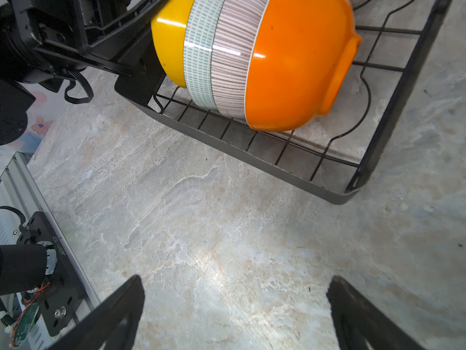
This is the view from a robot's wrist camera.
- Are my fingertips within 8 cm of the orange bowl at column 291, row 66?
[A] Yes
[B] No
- B
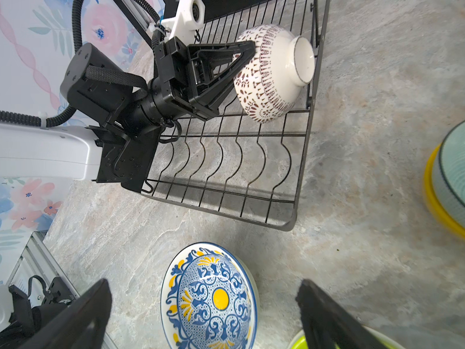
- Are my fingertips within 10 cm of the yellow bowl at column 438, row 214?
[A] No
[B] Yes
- A
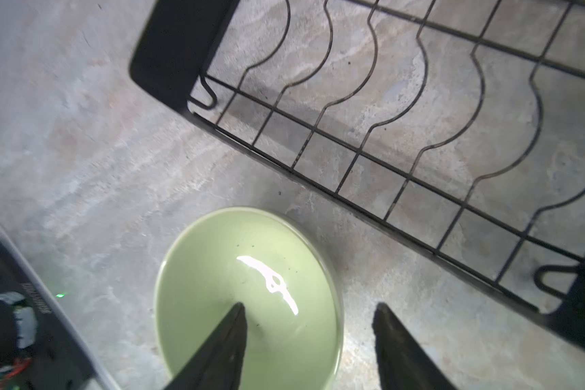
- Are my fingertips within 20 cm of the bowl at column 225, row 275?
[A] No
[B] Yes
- B
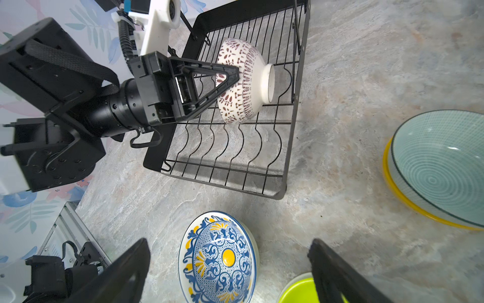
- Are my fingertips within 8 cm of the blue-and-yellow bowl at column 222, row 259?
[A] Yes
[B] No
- B
